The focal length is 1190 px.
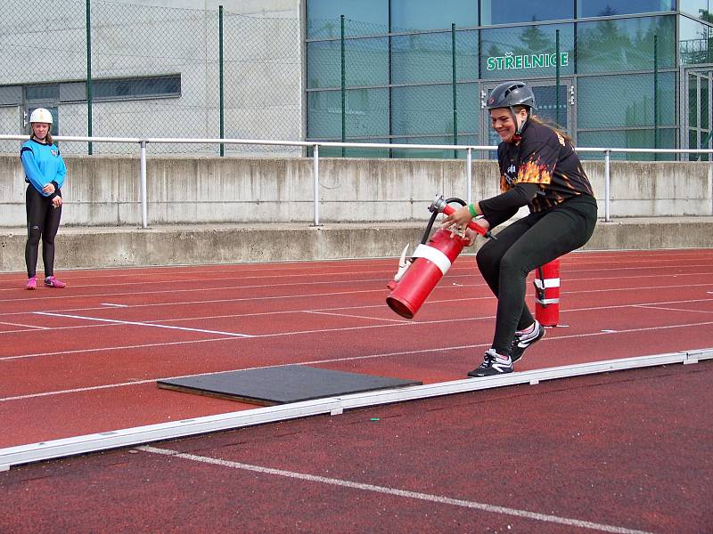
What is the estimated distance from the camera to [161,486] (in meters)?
4.43

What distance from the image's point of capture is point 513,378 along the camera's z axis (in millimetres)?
6609

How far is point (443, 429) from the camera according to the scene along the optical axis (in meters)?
5.45

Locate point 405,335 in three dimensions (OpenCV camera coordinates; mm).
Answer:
(371, 521, 9102)

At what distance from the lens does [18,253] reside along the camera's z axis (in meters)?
15.9

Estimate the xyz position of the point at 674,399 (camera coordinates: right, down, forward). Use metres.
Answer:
(1.65, 0.69, 6.19)

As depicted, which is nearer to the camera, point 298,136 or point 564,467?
point 564,467

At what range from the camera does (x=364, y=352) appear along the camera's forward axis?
8094 millimetres

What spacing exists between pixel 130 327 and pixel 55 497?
213 inches

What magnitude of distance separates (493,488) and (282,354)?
3806 mm

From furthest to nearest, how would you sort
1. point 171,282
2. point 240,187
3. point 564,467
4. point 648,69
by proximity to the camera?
1. point 648,69
2. point 240,187
3. point 171,282
4. point 564,467

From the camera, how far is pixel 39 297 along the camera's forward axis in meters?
12.4

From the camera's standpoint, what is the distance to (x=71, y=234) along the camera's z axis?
1639cm

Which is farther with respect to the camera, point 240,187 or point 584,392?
point 240,187

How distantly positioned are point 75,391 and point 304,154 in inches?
648

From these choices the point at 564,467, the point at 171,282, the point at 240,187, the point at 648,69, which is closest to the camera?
the point at 564,467

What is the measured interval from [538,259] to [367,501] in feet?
9.95

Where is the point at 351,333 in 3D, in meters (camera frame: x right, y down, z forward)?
(-0.04, 0.52, 9.26)

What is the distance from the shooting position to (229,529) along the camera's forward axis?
3.88 m

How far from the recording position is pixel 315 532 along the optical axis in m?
3.83

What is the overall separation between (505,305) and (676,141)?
2134 cm

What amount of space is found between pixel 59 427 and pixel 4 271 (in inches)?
427
